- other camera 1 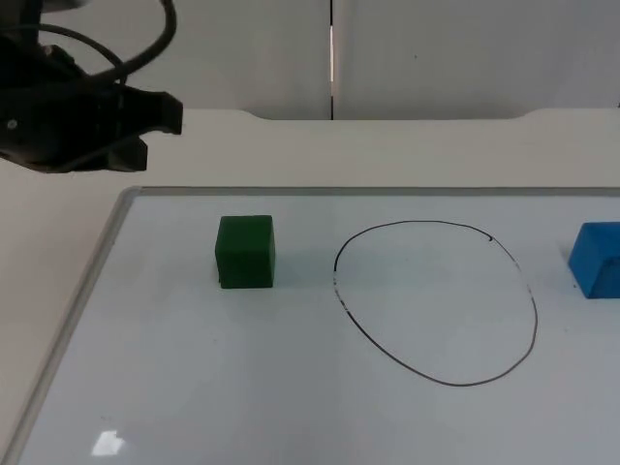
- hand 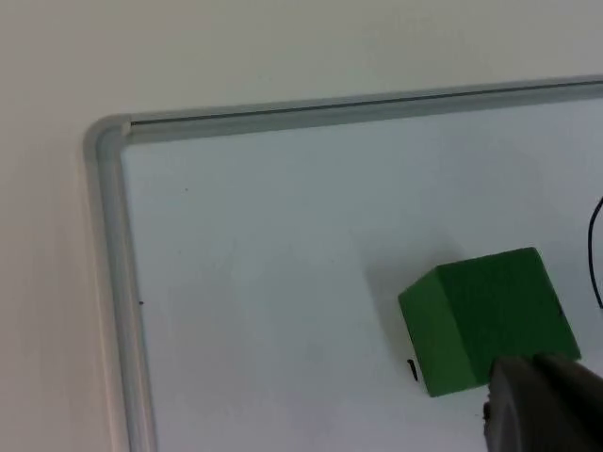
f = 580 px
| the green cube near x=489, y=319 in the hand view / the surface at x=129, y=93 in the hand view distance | 21.7 centimeters |
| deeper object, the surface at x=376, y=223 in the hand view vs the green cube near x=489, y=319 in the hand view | The surface at x=376, y=223 in the hand view |
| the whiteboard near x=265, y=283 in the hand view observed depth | 28.6 centimeters |
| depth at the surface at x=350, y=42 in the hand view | 35.7 centimeters |
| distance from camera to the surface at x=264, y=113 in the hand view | 32.4 centimeters |
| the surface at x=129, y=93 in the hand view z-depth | 31.4 centimeters |
